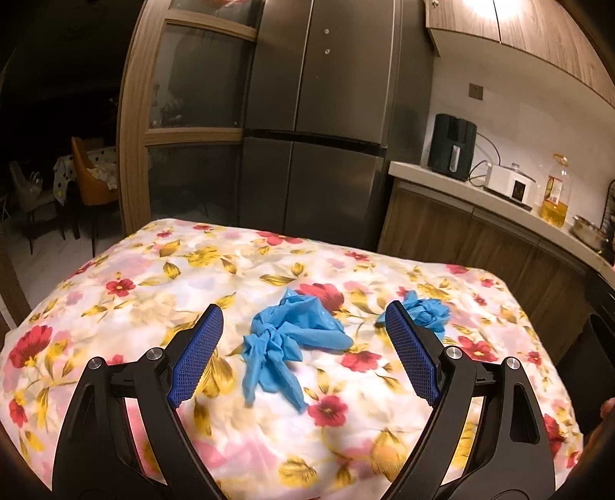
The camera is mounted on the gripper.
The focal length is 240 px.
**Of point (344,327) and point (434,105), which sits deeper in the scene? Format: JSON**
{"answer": "point (434,105)"}

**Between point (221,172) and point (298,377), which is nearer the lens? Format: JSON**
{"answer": "point (298,377)"}

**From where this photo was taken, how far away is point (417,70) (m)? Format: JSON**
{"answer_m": 0.722}

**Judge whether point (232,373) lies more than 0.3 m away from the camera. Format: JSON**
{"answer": false}

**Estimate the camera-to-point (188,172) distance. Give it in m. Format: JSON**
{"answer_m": 0.992}

